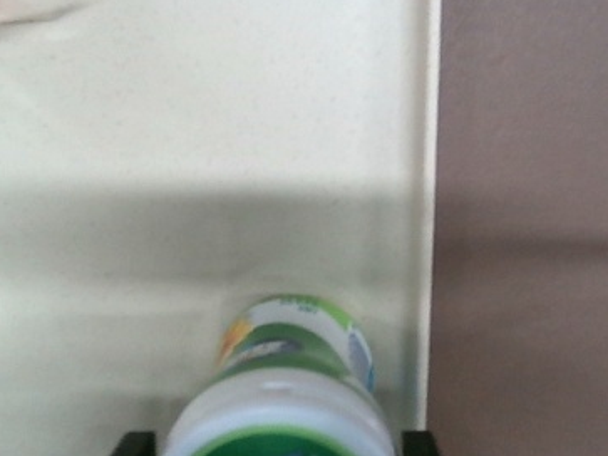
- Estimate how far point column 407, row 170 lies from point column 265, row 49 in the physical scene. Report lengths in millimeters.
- About 56 mm.
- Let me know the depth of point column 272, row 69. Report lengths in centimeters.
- About 19.5 cm.
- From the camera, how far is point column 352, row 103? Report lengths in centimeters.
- About 19.5 cm.
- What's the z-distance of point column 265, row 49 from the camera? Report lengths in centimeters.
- About 19.4 cm.
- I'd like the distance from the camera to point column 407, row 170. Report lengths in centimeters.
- About 19.6 cm.
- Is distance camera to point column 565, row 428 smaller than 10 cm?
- No.
